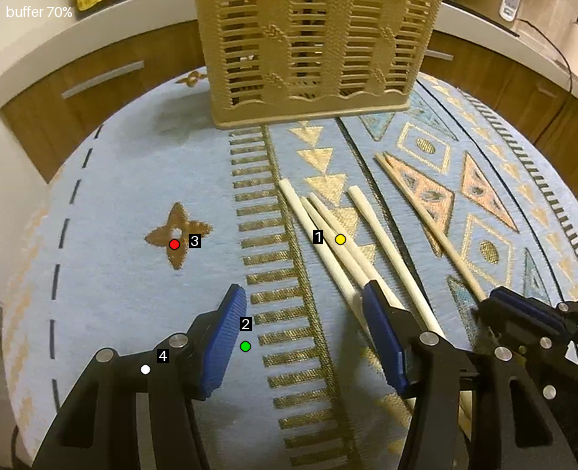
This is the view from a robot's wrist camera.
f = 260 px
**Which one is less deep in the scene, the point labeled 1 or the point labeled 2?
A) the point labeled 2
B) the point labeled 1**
A

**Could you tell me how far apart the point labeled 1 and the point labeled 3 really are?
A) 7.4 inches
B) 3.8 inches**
B

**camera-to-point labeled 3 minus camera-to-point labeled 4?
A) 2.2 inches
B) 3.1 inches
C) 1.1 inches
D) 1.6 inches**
B

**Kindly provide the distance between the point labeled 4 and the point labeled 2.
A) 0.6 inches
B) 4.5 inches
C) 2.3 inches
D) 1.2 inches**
C

